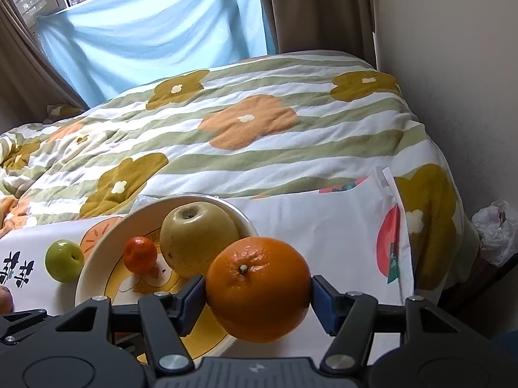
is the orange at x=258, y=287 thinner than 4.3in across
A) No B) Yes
B
